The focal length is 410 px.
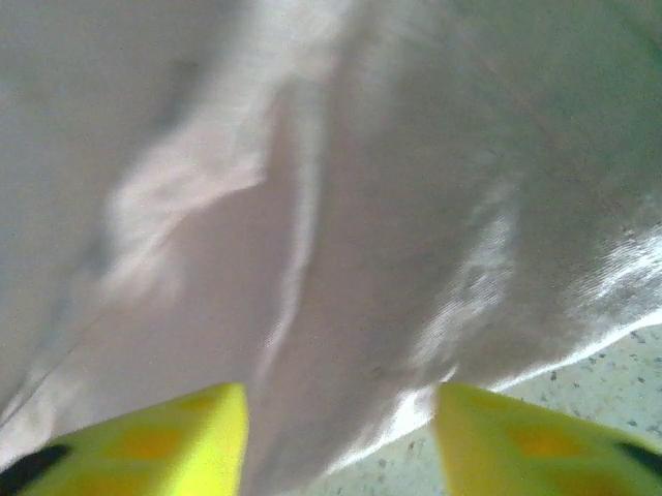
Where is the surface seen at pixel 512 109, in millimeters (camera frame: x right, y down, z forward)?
(48, -38, 108)

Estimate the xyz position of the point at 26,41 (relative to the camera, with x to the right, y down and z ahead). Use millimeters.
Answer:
(-108, -75, 142)

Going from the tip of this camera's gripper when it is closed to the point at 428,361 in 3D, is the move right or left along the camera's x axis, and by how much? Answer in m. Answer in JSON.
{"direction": "right", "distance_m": 0.033}

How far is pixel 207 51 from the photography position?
0.411 ft

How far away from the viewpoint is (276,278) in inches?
5.90

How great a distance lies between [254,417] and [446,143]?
0.467 ft

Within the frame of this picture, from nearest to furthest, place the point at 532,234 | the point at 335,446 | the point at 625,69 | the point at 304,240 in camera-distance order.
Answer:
1. the point at 625,69
2. the point at 532,234
3. the point at 304,240
4. the point at 335,446

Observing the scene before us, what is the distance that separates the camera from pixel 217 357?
174 millimetres

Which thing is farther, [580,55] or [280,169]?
[280,169]

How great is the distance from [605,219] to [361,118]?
7.5 cm

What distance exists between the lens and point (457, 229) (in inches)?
4.89

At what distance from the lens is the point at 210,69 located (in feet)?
0.417

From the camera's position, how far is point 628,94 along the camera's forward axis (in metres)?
0.100

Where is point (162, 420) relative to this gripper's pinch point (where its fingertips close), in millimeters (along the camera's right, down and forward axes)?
(-32, -4, -21)

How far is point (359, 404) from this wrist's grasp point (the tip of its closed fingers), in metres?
0.074

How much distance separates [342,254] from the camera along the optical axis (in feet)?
0.455

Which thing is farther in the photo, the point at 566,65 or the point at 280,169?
the point at 280,169

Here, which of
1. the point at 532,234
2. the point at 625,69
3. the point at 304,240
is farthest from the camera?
the point at 304,240

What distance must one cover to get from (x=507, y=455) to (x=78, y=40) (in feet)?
0.559

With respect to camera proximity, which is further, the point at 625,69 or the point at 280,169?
the point at 280,169

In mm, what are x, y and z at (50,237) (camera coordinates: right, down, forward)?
(-124, -7, 176)

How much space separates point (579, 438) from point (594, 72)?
0.285 feet

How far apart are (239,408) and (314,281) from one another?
6.2cm

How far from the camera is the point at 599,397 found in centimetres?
13.2

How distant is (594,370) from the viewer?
130 mm

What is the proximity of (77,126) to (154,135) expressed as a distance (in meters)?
0.034

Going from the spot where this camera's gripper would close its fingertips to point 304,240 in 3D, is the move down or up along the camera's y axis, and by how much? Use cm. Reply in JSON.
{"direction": "up", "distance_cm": 3.9}
